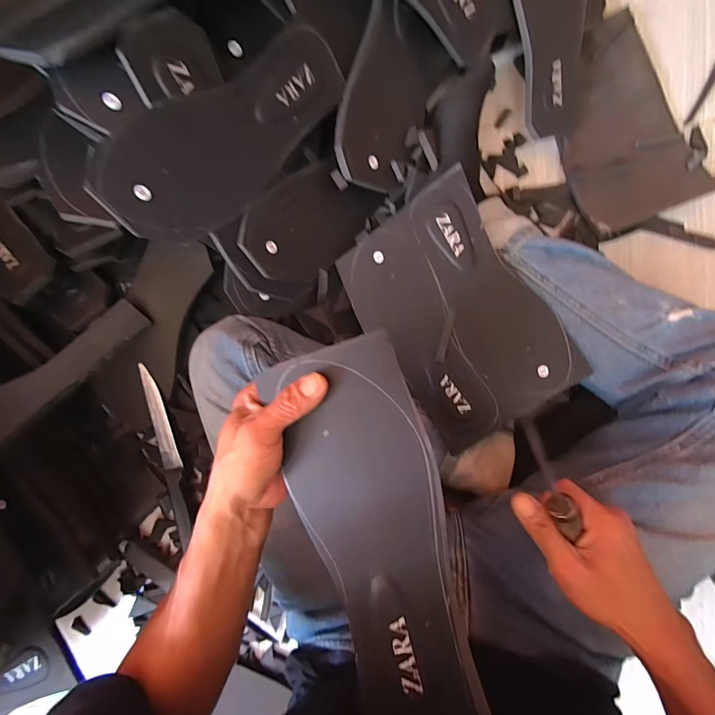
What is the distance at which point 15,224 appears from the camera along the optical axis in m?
0.433

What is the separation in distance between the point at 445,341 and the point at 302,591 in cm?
29.8

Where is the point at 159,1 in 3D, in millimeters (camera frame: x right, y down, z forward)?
(-154, -277, 297)

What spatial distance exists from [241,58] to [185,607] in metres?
0.484

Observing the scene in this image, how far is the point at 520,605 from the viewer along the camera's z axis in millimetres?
344

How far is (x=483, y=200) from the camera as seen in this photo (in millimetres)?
448

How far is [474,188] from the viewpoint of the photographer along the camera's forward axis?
0.450 m

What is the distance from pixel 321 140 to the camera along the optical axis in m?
0.429

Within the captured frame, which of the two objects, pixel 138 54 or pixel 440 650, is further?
pixel 138 54

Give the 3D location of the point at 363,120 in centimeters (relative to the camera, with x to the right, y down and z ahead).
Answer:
(0.6, -24.9, 39.7)

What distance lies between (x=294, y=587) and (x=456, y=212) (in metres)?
0.426

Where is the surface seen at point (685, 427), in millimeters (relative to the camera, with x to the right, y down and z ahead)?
(296, 64, 332)

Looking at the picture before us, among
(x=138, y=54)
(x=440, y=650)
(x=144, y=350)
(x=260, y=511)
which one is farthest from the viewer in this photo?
(x=144, y=350)

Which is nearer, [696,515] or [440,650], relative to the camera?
[440,650]

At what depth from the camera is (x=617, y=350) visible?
0.372m

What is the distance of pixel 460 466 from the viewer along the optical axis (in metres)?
0.428

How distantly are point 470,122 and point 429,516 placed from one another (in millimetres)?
434

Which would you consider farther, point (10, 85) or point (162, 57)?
point (10, 85)

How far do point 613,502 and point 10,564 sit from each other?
0.613 m

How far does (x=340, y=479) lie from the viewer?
10.40 inches

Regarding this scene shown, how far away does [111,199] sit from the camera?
12.13 inches

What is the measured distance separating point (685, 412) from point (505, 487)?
18.9 centimetres

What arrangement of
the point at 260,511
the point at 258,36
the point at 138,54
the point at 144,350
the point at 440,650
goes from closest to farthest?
the point at 440,650 < the point at 260,511 < the point at 138,54 < the point at 258,36 < the point at 144,350
